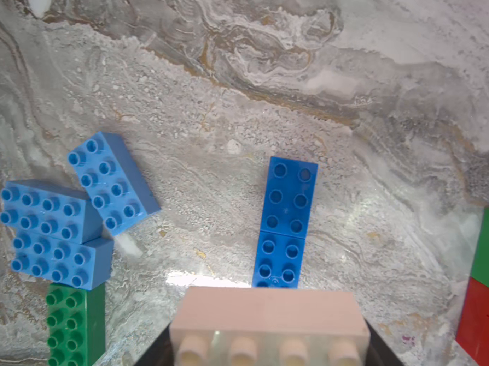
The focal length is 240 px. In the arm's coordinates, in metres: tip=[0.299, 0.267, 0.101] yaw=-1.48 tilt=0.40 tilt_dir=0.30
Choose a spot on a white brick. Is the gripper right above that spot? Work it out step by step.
White brick: pixel (269, 339)
Spot straight below the gripper: (267, 329)
Error right in the image ≈ 0.003 m
Error up in the image ≈ 0.015 m, after correcting for the viewing angle (in raw pixels, the point is below the landing spot)
Image right, in the arm's axes = (cos(yaw), sin(yaw)) = (cos(-1.48), sin(-1.48)) = (0.091, -0.996)
Image up, in the arm's axes = (-sin(yaw), cos(yaw)) = (0.996, 0.091)
Move = error right · image right + error up · image up = 0.003 · (0.091, -0.996) + 0.015 · (0.996, 0.091) = (0.015, -0.002) m
New position = tip + move = (0.299, 0.267) + (0.015, -0.002) = (0.314, 0.265) m
Length of the move = √(0.015² + (-0.002)²) = 0.015 m
Lined up (within 0.02 m)? 0.015 < 0.02, so yes
